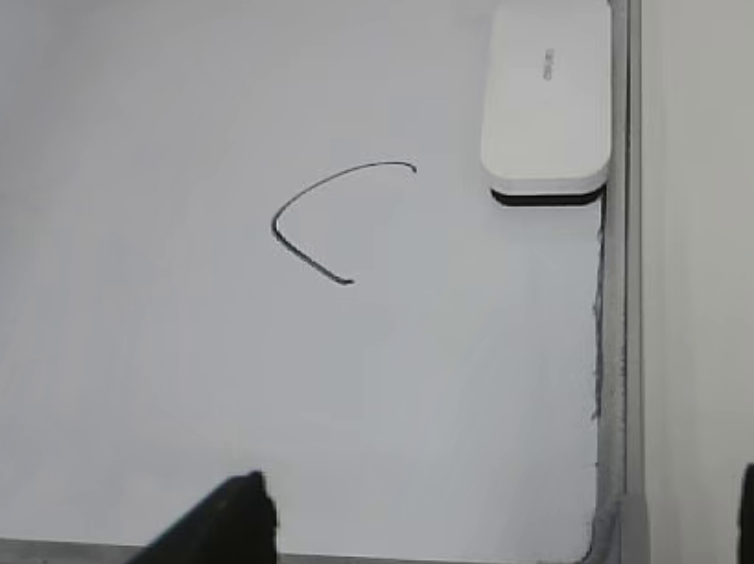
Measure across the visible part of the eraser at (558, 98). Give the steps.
True size ≈ 6.4 cm
Endpoints: (483, 98), (611, 98)
Apparent size = 611 - 483 = 128 px
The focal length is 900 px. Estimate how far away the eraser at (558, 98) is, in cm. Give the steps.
Depth = focal length × true size / apparent size = 900 × 6.4 / 128 = 45.0 cm
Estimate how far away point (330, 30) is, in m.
0.525
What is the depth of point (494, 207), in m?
0.434
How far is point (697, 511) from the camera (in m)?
0.346
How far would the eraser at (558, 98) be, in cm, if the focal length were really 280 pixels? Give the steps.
Depth = focal length × true size / apparent size = 280 × 6.4 / 128 = 14.0 cm
